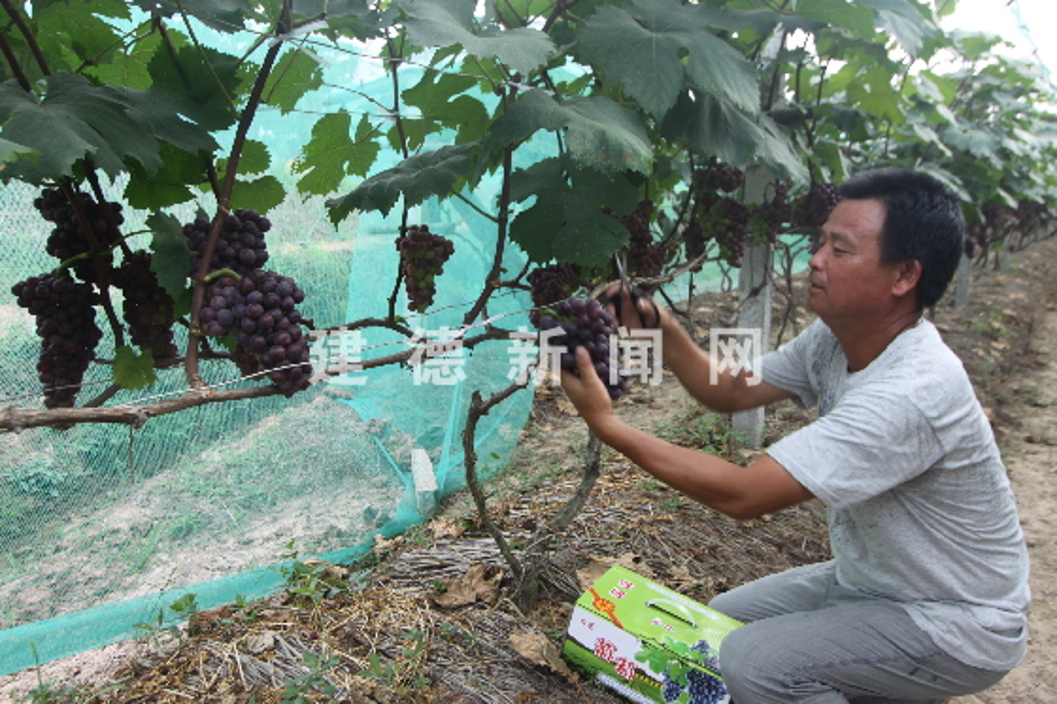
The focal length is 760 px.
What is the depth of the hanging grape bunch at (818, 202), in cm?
351.0
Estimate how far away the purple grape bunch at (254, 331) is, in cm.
138.7
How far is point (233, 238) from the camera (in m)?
1.489
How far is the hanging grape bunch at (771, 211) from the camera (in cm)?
348.2
